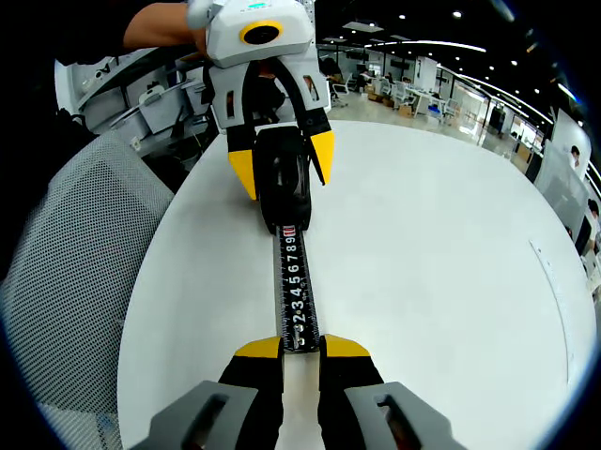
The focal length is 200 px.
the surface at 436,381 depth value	92 millimeters
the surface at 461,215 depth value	203 millimeters
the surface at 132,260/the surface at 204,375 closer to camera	the surface at 204,375
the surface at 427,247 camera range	173 millimeters
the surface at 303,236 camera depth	186 millimeters
